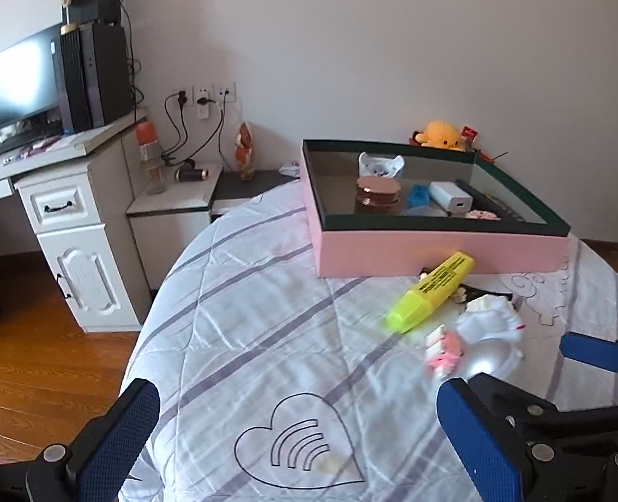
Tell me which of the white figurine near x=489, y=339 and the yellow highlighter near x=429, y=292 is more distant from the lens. I think the yellow highlighter.
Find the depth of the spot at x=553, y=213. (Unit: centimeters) The spot at x=553, y=213 sits about 31.6 cm away.
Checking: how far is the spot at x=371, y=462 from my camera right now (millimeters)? 152 mm, roughly.
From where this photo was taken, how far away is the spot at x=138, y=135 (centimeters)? I'd say 98.4 cm.
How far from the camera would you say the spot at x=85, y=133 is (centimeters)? 84.7 cm from the camera.
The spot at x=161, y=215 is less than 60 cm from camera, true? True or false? False.
